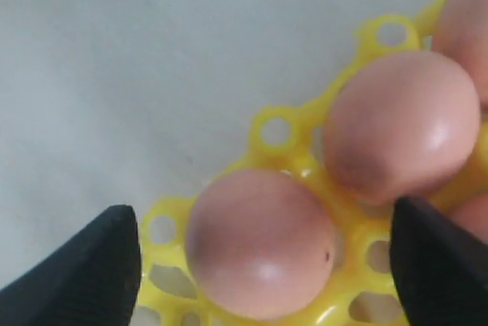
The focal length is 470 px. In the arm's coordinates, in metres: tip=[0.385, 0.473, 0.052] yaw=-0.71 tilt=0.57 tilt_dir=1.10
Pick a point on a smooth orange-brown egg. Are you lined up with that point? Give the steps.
Smooth orange-brown egg: at (261, 242)
Going straight down, the gripper lands at: (265, 236)
Gap right in the picture ≈ -0.001 m
Gap up in the picture ≈ -0.002 m
Picture right, in the arm's axes = (cos(yaw), sin(yaw)) = (cos(-0.71), sin(-0.71)) = (0.758, -0.652)
Picture up, in the arm's axes = (-sin(yaw), cos(yaw)) = (0.652, 0.758)
Move = gap right × picture right + gap up × picture up = -0.001 × (0.758, -0.652) + (-0.002) × (0.652, 0.758) = (-0.002, -0.001) m
Target = tip + move = (0.385, 0.473) + (-0.002, -0.001) = (0.383, 0.472) m
Distance to move = √((-0.002)² + (-0.001)²) = 0.002 m
Lined up (within 0.02 m)? 0.002 < 0.02, so yes
